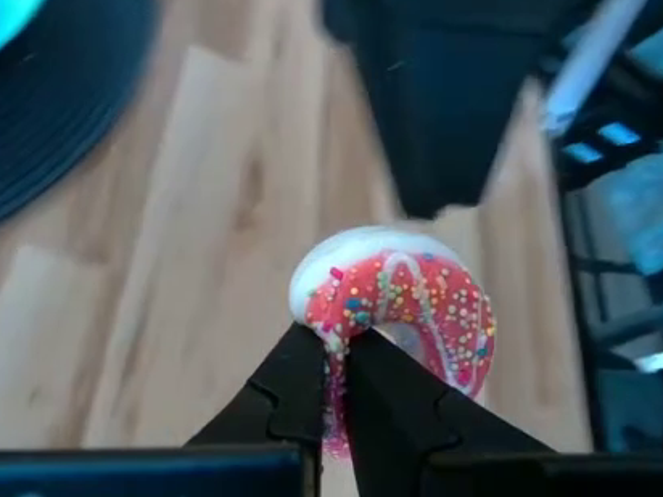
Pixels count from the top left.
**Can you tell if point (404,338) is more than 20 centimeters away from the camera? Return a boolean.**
False

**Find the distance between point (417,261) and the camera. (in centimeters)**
Approx. 10.5 centimeters

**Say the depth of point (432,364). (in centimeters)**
Approx. 10.8 centimeters

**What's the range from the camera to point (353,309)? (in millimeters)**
Approx. 96 millimeters

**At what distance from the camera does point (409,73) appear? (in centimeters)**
Approx. 10.7 centimeters

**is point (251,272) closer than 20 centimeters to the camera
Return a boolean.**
False

